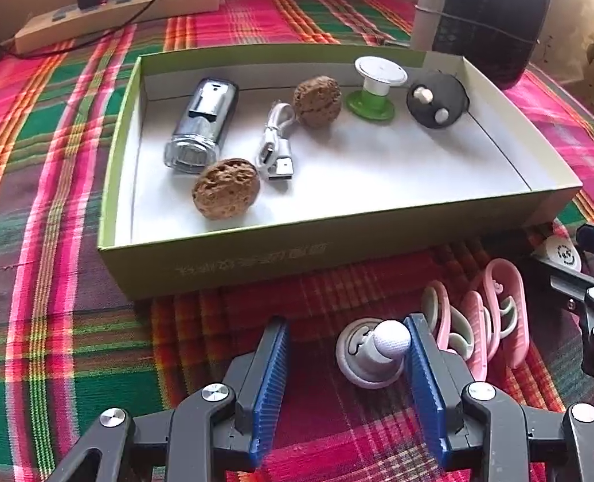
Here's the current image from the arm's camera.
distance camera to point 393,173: 18.7 centimetres
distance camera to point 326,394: 11.8 centimetres
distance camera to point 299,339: 13.0 centimetres
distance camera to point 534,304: 14.5 centimetres
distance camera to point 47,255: 13.8 centimetres
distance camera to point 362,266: 15.0 centimetres
